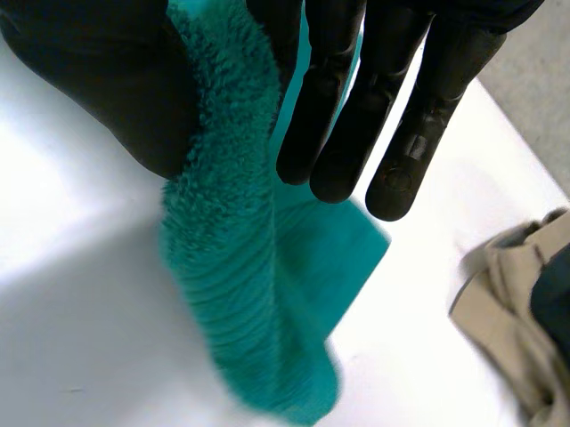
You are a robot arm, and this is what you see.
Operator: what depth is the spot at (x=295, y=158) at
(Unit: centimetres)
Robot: The depth is 13.4 cm.
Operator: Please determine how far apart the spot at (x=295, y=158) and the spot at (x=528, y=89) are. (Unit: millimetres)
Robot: Best guess: 630 mm.
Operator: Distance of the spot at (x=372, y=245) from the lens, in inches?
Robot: Close to 10.7 in.
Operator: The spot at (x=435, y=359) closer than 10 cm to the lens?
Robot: No.
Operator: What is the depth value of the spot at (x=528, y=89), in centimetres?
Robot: 57.9 cm or so.
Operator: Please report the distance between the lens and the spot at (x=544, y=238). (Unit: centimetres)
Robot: The camera is 32.4 cm from the spot at (x=544, y=238).
